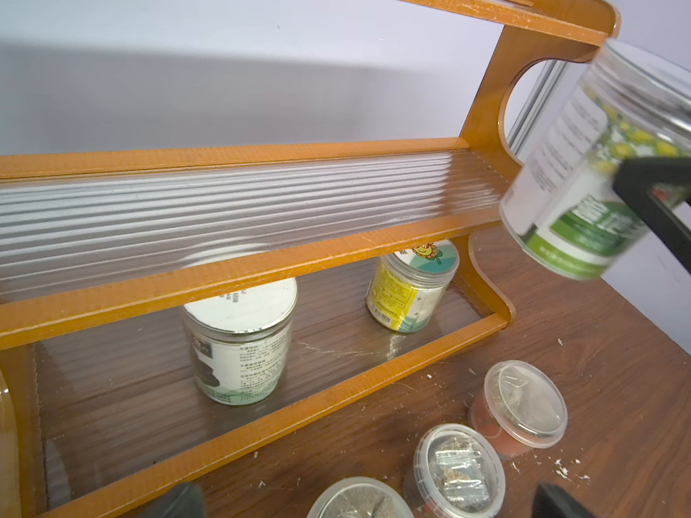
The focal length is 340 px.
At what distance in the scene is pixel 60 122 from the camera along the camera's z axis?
0.40m

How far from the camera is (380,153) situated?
362 mm

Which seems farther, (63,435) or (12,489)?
(63,435)

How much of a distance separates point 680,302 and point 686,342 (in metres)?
0.06

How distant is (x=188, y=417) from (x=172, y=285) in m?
0.16

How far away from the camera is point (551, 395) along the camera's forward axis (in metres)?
0.30

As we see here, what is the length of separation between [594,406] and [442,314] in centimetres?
20.5

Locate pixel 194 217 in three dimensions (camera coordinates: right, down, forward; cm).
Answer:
(-10.2, -2.5, 24.3)

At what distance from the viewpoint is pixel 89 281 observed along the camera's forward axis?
0.19 meters

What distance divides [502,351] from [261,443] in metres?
0.30

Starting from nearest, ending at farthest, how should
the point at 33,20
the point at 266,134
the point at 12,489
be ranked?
the point at 12,489 < the point at 33,20 < the point at 266,134

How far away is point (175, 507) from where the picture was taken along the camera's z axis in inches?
3.12

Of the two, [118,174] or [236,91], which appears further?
[236,91]

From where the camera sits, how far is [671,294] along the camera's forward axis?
535 millimetres

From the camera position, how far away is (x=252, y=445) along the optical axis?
27.1 centimetres

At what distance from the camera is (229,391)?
285 millimetres

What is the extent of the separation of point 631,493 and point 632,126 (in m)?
0.36

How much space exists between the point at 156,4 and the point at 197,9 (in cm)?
3.9

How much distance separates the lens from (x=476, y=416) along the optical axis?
0.32 metres

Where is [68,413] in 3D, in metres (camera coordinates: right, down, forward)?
(-0.221, 0.116, 0.276)

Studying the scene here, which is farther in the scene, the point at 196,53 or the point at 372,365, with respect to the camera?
the point at 196,53

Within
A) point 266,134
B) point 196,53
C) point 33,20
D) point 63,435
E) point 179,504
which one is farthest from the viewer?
point 266,134

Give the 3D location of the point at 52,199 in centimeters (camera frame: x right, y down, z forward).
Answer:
(-18.0, -3.4, 22.6)
